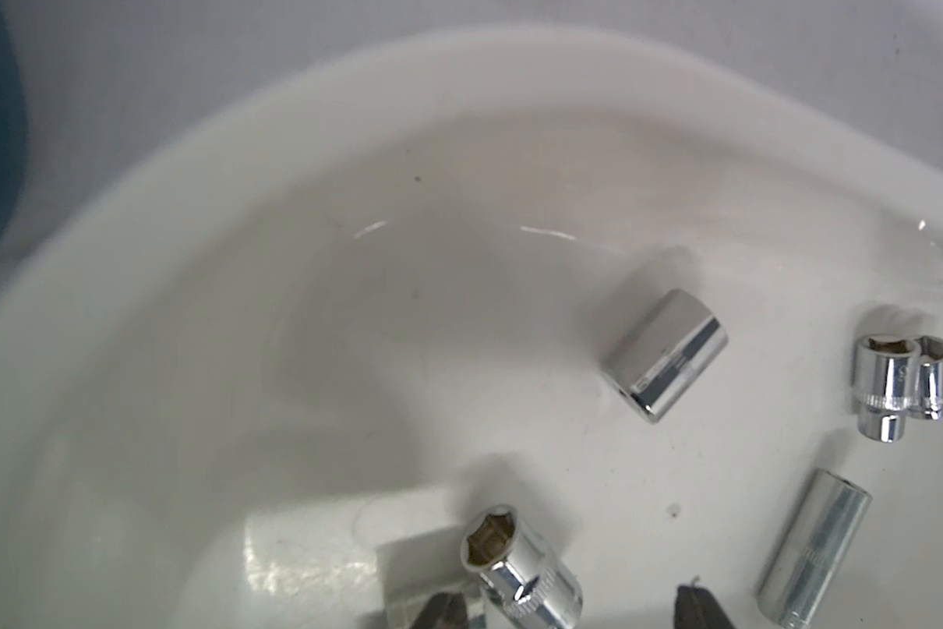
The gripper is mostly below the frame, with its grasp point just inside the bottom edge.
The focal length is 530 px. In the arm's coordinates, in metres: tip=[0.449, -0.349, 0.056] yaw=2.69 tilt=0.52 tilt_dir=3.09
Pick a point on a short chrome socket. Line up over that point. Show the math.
Short chrome socket: pixel (508, 556)
Spot straight below the gripper: (501, 529)
Gap right in the picture ≈ 0.000 m
Gap up in the picture ≈ -0.004 m
Picture right, in the arm's axes = (cos(yaw), sin(yaw)) = (cos(2.69), sin(2.69)) = (-0.900, 0.436)
Picture up, in the arm's axes = (-sin(yaw), cos(yaw)) = (-0.436, -0.900)
Move = gap right × picture right + gap up × picture up = 0.000 × (-0.900, 0.436) + (-0.004) × (-0.436, -0.900) = (0.002, 0.004) m
New position = tip + move = (0.449, -0.349) + (0.002, 0.004) = (0.451, -0.345) m
Distance to move = √(0.002² + 0.004²) = 0.004 m
Lined up before the move (within 0.02 m)? 0.004 < 0.02, so yes
